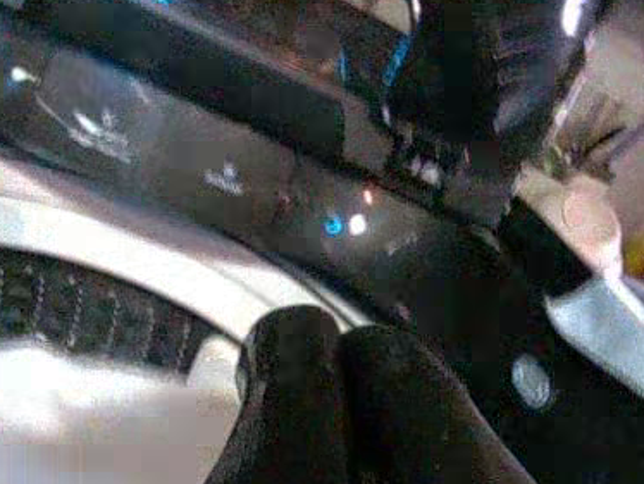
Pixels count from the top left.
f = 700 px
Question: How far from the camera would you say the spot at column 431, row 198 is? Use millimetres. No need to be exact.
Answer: 479

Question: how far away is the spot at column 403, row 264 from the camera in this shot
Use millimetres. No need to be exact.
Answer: 487

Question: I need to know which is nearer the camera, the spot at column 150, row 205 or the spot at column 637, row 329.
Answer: spot at column 637, row 329

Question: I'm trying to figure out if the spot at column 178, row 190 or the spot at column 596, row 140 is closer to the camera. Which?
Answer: spot at column 178, row 190

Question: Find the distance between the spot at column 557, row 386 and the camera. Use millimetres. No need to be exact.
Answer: 331

